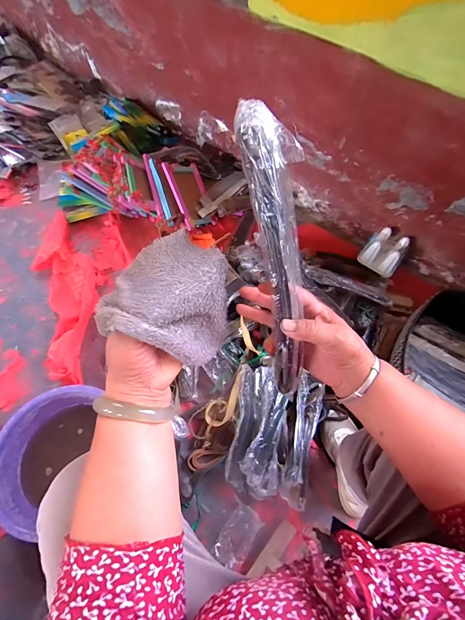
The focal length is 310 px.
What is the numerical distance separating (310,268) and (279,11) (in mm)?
673

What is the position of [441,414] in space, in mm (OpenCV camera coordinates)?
(211, 105, 308)

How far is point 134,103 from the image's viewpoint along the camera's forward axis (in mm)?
1340

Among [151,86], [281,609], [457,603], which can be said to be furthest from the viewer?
[151,86]

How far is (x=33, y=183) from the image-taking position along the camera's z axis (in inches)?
47.08

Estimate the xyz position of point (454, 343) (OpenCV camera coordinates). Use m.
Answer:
(0.652, 0.098, 0.901)

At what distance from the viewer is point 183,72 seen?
1.122 meters

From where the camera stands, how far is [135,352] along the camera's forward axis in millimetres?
252

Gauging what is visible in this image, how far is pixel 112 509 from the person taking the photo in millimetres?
247

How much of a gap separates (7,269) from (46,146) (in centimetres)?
55.0

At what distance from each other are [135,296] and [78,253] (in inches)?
35.23

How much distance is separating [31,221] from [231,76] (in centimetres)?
85.0

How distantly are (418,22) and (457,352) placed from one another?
83.5 cm

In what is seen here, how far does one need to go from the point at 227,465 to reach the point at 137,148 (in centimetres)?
120.9

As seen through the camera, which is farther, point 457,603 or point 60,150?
point 60,150

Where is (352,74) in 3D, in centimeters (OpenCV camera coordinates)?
(31.0, -60.9, 79.2)

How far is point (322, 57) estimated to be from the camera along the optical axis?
2.663 ft

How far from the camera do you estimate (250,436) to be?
0.721m

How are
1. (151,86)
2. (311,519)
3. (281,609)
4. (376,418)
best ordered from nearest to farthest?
(281,609), (376,418), (311,519), (151,86)

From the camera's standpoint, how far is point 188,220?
1023 mm

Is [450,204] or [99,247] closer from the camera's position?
[450,204]

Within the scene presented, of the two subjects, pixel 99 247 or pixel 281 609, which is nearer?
pixel 281 609

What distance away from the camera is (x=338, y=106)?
2.831 ft
